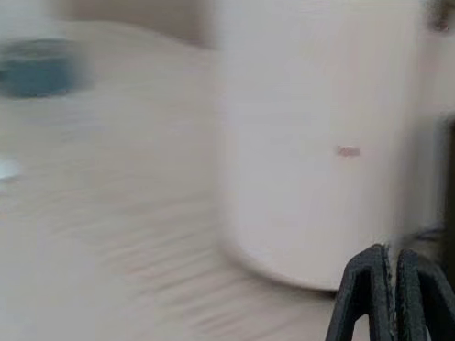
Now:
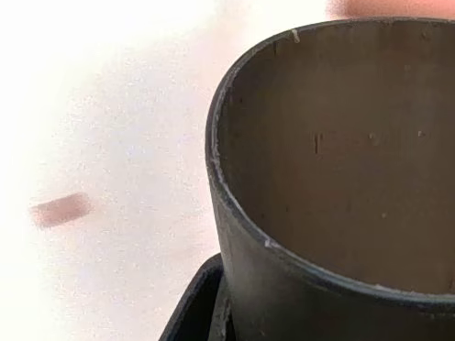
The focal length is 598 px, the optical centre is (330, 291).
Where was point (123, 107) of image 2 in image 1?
[370, 114]
